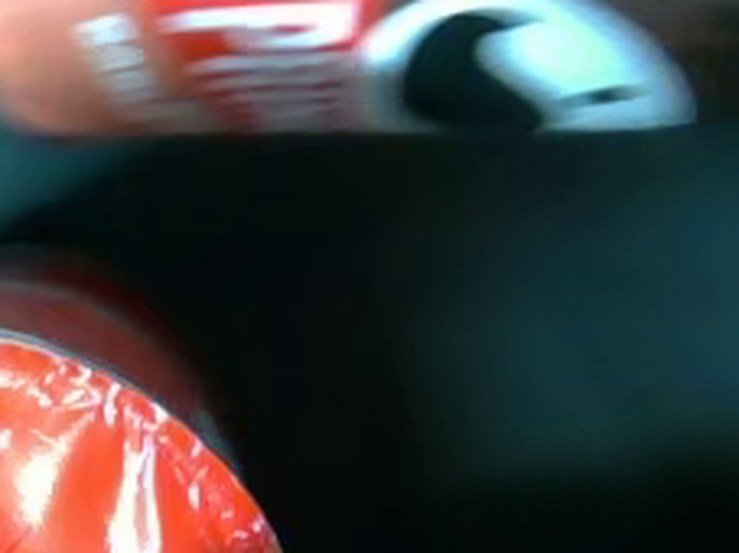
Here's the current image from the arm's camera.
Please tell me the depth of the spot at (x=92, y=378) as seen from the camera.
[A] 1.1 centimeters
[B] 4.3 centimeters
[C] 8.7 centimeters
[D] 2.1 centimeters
[C] 8.7 centimeters
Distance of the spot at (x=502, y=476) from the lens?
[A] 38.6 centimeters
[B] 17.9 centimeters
[B] 17.9 centimeters
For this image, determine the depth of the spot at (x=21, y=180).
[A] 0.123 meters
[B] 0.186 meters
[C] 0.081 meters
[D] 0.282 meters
[B] 0.186 meters
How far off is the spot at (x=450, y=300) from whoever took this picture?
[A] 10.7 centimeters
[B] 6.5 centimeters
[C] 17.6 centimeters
[C] 17.6 centimeters
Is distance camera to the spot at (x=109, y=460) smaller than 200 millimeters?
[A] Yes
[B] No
[A] Yes
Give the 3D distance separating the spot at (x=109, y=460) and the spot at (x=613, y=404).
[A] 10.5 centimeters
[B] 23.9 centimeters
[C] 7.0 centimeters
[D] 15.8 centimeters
[A] 10.5 centimeters
